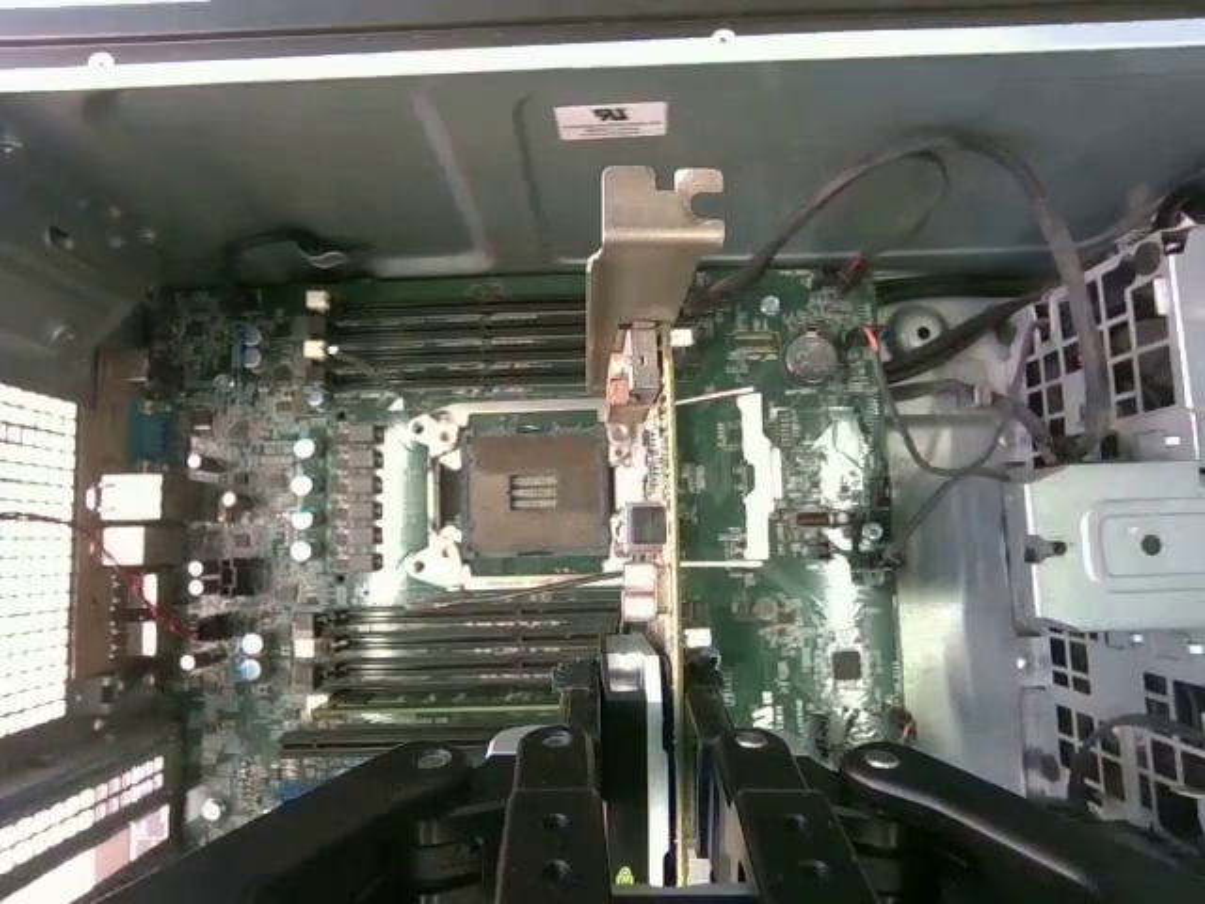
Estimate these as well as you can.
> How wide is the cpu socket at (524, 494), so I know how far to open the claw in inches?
2.3 inches
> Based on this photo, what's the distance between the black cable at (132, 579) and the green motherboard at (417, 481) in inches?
4.5 inches
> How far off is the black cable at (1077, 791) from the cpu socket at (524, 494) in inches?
9.4 inches
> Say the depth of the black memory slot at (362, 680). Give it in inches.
11.4 inches
